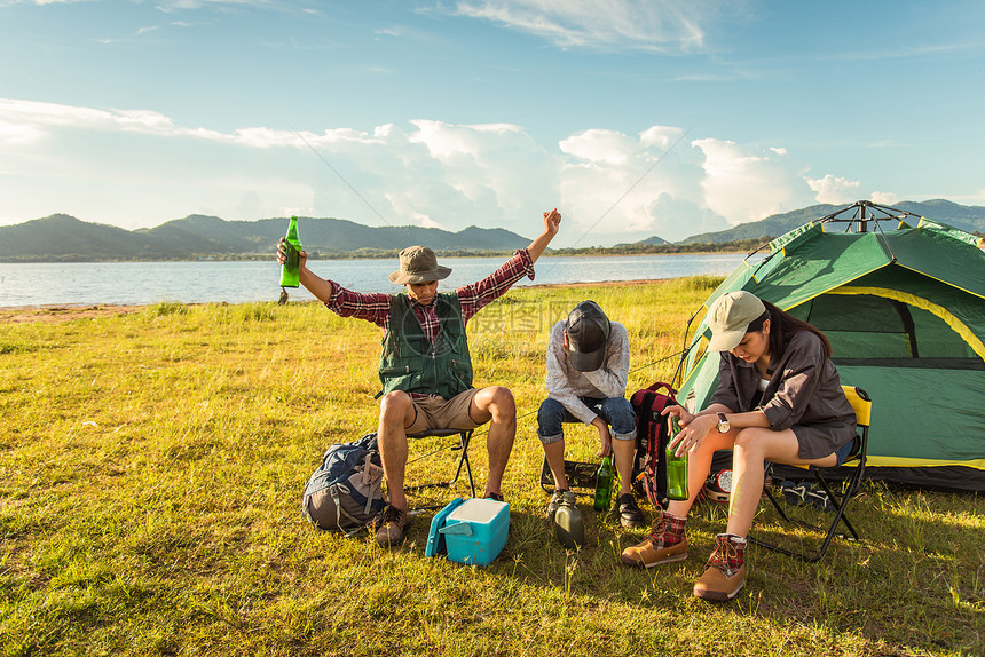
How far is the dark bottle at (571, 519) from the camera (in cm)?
308.4
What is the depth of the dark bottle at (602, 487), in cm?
348.2
